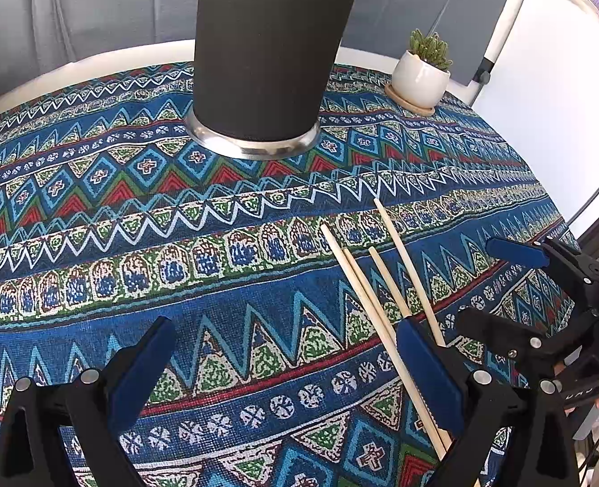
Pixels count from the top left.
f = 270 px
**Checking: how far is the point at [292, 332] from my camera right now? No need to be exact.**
13 centimeters

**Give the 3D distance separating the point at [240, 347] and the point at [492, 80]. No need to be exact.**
93 centimeters

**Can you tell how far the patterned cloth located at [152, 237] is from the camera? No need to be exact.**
14 centimeters

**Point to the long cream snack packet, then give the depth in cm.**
No long cream snack packet in this image

